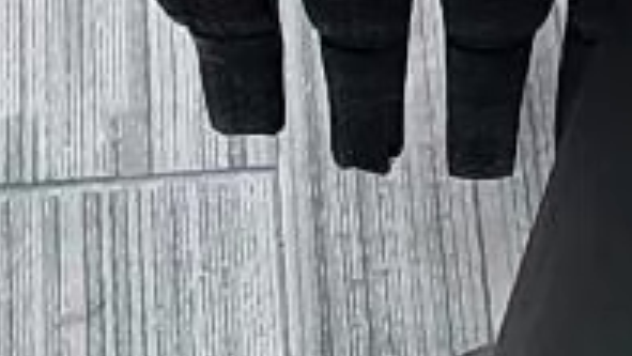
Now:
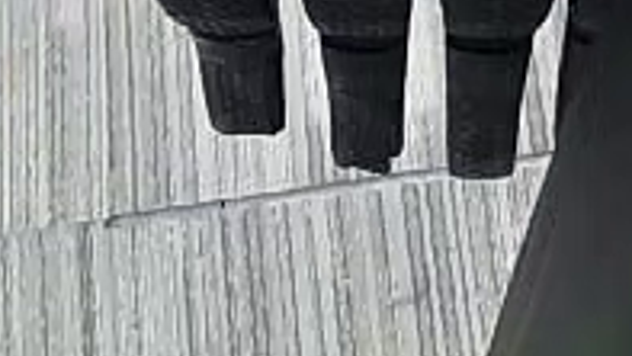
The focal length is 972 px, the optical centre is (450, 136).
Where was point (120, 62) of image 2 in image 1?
out of view
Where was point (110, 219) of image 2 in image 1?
out of view
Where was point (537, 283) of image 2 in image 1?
on the gripper
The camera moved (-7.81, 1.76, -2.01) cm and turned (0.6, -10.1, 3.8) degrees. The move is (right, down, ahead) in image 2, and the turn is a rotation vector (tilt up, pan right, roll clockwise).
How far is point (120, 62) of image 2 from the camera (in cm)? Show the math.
In image 1: out of view, so can't triangulate
Depth by eye ≈ 64.6 cm
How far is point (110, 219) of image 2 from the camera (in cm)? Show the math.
In image 1: out of view, so can't triangulate
Depth by eye ≈ 61.9 cm
